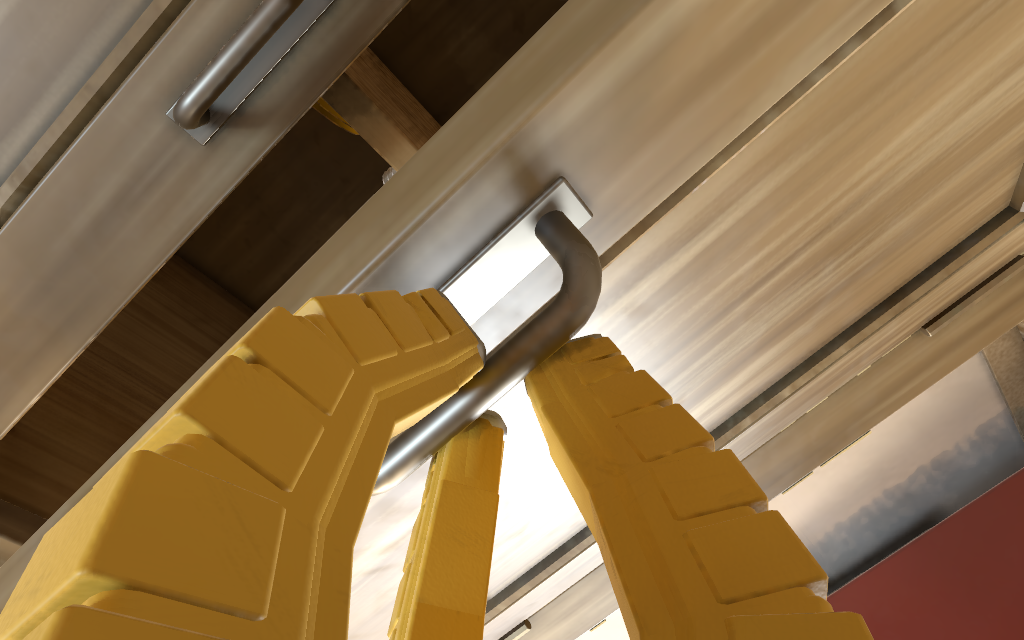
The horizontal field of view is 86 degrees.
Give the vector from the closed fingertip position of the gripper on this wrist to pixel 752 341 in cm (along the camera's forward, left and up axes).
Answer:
(13.6, -12.4, 0.6)

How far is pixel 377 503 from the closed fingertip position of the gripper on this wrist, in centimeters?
10.9

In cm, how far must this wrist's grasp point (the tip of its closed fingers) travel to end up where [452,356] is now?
2.8

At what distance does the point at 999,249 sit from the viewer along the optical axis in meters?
0.32

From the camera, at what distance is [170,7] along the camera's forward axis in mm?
213

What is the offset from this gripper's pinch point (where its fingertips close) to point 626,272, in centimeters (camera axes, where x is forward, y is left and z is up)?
(5.0, -4.3, 3.2)

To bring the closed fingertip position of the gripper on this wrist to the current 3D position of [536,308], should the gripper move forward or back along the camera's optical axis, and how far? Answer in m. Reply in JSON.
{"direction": "forward", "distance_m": 0.026}

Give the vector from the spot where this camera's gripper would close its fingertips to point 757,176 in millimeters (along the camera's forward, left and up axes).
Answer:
(46, -85, 63)

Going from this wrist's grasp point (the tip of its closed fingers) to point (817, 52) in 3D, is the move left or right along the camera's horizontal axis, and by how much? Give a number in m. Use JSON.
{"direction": "right", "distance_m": 0.083}

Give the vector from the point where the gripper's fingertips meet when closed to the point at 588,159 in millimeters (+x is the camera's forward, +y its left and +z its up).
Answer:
(-4, -23, 54)

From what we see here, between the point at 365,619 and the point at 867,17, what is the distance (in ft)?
1.08

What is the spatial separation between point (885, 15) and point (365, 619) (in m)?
0.33

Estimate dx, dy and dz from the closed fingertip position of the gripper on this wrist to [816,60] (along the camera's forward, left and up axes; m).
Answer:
(0.007, -0.084, 0.083)

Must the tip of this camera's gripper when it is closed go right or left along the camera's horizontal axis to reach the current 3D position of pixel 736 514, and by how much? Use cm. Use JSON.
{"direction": "right", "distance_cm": 3.7}

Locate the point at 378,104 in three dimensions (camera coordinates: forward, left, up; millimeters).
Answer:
(302, 73, 118)

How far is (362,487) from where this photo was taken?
0.07m

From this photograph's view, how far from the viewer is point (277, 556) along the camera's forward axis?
0.05 m

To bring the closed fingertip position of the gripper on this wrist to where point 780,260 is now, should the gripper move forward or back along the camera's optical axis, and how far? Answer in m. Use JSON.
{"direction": "forward", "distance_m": 0.092}

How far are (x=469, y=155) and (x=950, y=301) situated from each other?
36.2 cm

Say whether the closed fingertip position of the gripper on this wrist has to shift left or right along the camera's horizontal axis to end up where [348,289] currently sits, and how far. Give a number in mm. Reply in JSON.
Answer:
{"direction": "left", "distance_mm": 33}
